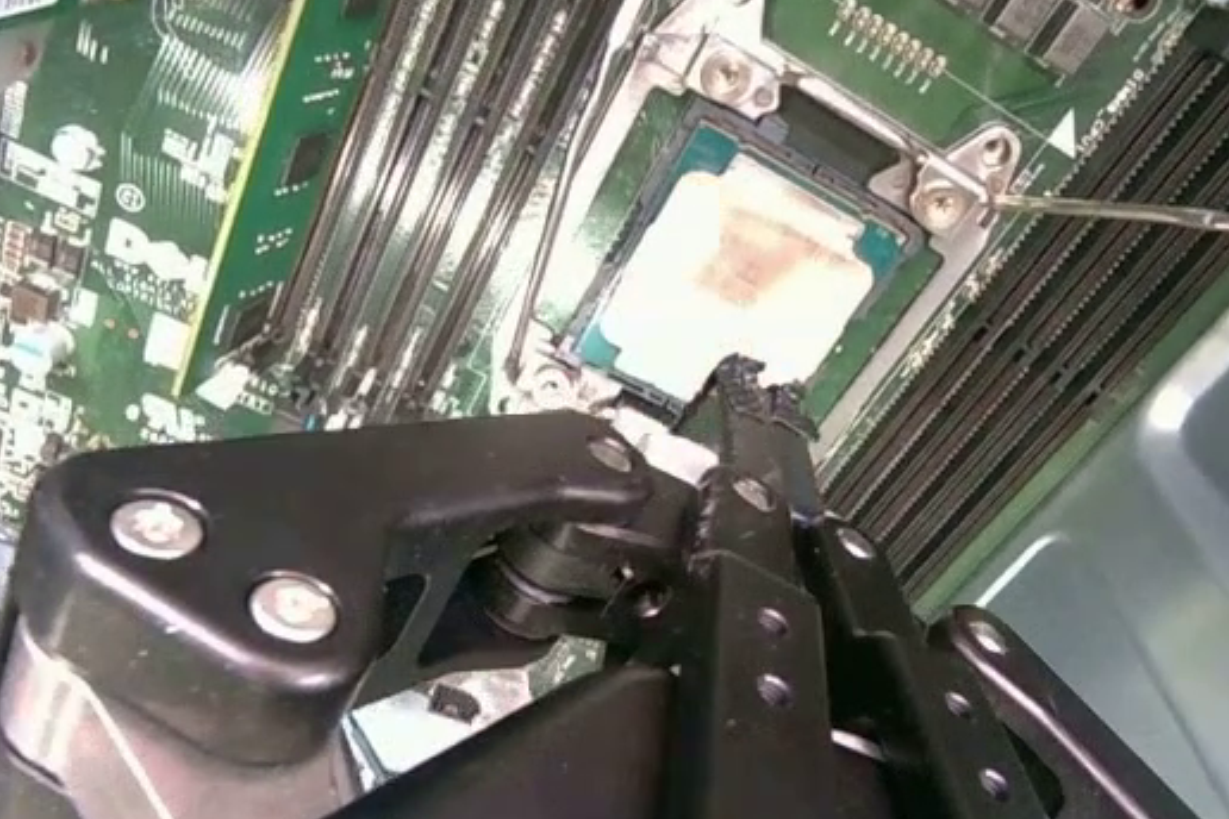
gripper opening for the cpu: 4.3 cm.
